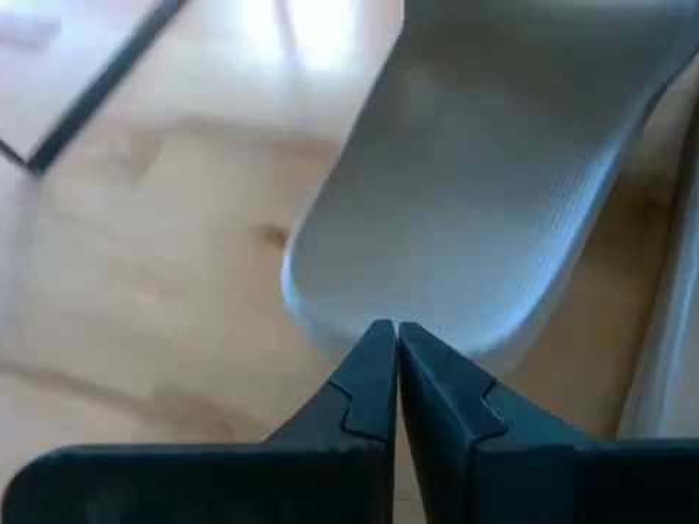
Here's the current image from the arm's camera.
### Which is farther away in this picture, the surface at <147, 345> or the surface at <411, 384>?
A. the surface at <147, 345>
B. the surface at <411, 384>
A

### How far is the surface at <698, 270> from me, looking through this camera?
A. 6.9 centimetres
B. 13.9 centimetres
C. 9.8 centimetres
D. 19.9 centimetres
B

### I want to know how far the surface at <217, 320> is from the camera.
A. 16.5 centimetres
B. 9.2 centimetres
A

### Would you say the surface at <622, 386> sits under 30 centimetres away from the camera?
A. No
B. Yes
B

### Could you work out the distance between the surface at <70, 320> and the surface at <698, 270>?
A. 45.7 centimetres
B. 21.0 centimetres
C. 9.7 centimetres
B

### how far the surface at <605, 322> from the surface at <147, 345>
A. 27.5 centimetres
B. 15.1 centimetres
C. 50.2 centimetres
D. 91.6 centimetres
B

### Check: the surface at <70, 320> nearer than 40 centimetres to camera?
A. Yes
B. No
A

